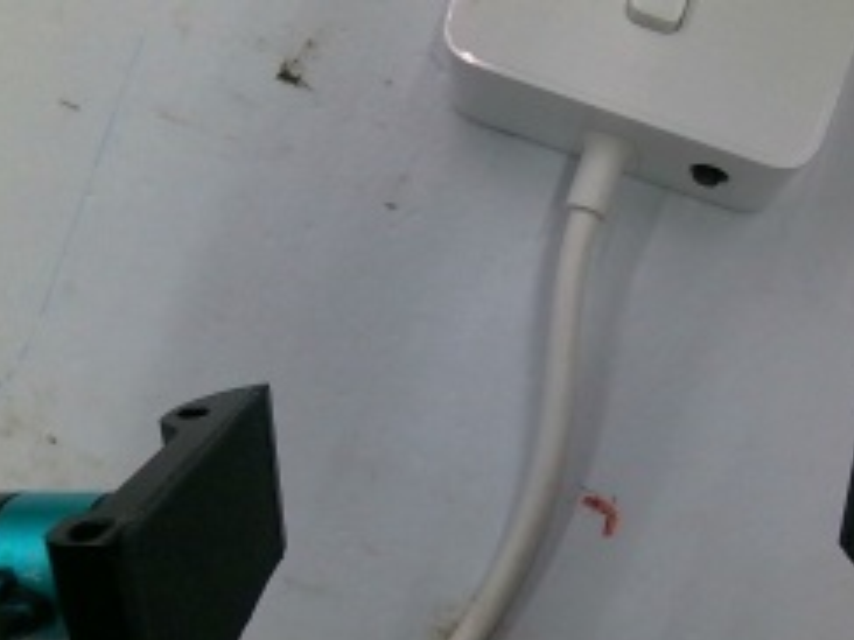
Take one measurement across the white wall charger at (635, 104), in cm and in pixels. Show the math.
Real size ≈ 8.4 cm
Opposite edges: (460, 104), (834, 104)
Apparent size = 834 - 460 = 374 px
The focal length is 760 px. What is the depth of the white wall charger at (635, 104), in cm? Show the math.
Depth = focal length · real size / apparent size = 760 · 8.4 / 374 = 17.1 cm
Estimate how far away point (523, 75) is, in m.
0.16
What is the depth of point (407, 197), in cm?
19.3
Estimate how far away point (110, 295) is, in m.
0.19
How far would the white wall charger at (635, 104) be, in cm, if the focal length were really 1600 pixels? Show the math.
Depth = focal length · real size / apparent size = 1600 · 8.4 / 374 = 35.9 cm
